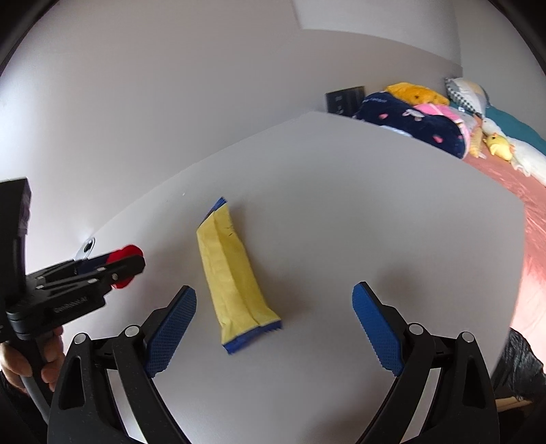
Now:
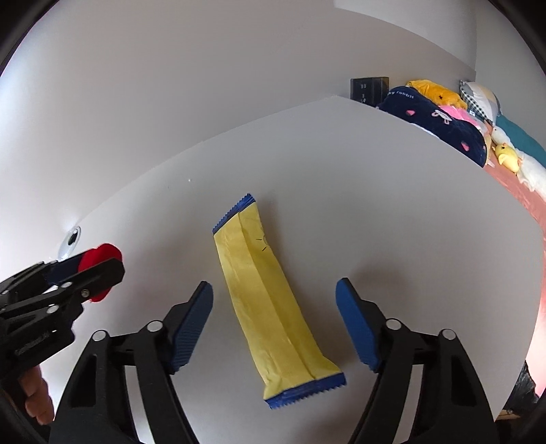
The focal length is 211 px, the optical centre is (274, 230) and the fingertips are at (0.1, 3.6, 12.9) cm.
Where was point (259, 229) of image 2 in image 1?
[227, 221]
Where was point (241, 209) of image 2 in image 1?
[215, 208]
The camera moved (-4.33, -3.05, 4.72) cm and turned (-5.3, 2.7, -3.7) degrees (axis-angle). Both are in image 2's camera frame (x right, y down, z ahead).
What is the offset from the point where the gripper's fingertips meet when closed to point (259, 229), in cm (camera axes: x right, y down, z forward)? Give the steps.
In image 1: (227, 221)
Lens distortion: small
Corrected for the turn = (227, 221) rotated by (5.3, -2.7, 3.7) degrees = (217, 198)
Shift in x = 217 - 259 = -42 px
Pixels from centre = 217 - 274 = -57 px
Depth = (focal length · move right - pixels from centre · move ahead) / shift = (211 · (-4.33) - (-57) · 4.72) / (-42) = (-913.63 - (-269.04)) / (-42) = -644.59 / (-42) = 15.3 cm
Right of the camera = (x - centre x) · depth / focal length = (259 - 274) · 15.3 / 211 = -1.1 cm
Down from the camera = (y - centre y) · depth / focal length = (229 - 230) · 15.3 / 211 = -0.1 cm
Offset = (right, down, depth) - fingertips = (-1.1, -0.1, 15.3) - (0.1, 3.6, 12.9) = (-1.2, -3.7, 2.4) cm
Would closing now pinch that exact spot? no
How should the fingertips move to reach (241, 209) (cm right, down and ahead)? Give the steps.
In image 1: (215, 208)
Lens distortion: small
Corrected for the turn = (215, 208) rotated by (5.3, -2.7, 3.7) degrees = (205, 183)
Shift in x = 205 - 241 = -36 px
Pixels from centre = 205 - 274 = -69 px
Depth = (focal length · move right - pixels from centre · move ahead) / shift = (211 · (-4.33) - (-69) · 4.72) / (-36) = (-913.63 - (-325.68)) / (-36) = -587.95 / (-36) = 16.3 cm
Right of the camera = (x - centre x) · depth / focal length = (241 - 274) · 16.3 / 211 = -2.5 cm
Down from the camera = (y - centre y) · depth / focal length = (209 - 230) · 16.3 / 211 = -1.6 cm
Offset = (right, down, depth) - fingertips = (-2.5, -1.6, 16.3) - (0.1, 3.6, 12.9) = (-2.6, -5.2, 3.4) cm
Would closing now pinch that exact spot? no
